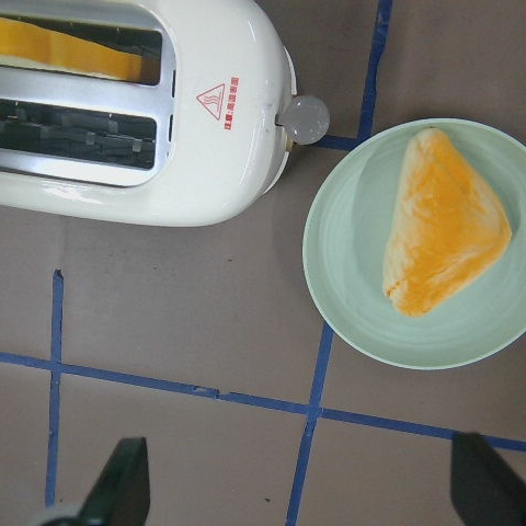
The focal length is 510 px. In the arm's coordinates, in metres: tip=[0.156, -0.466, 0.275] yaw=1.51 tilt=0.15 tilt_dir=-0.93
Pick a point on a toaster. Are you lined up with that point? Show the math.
Toaster: pixel (224, 166)
Spot straight below the gripper: (309, 278)
Offset right in the image: about -0.041 m
Offset up in the image: about 0.089 m
Image right, in the arm's axes = (cos(yaw), sin(yaw)) = (cos(1.51), sin(1.51)) = (0.061, 0.998)
Image up, in the arm's axes = (-sin(yaw), cos(yaw)) = (-0.998, 0.061)
Move = offset right * image right + offset up * image up = -0.041 * (0.061, 0.998) + 0.089 * (-0.998, 0.061) = (-0.091, -0.035) m
Goal = tip + move = (0.156, -0.466) + (-0.091, -0.035) = (0.065, -0.501) m
Length of the move = sqrt((-0.091)^2 + (-0.035)^2) = 0.097 m
Lined up (within 0.02 m)? 0.097 >= 0.02, so no
